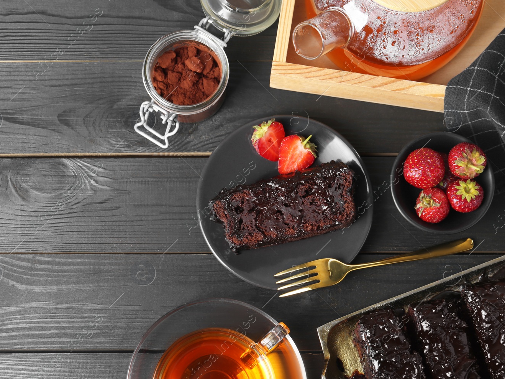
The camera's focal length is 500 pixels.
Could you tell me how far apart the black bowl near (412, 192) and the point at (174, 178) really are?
Around 23 centimeters.

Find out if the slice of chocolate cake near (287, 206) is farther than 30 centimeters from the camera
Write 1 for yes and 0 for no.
1

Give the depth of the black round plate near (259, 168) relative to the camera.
Roughly 49 centimeters from the viewpoint.

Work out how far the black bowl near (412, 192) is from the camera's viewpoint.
Around 47 centimeters.

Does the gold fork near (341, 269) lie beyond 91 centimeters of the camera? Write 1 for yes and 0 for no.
0

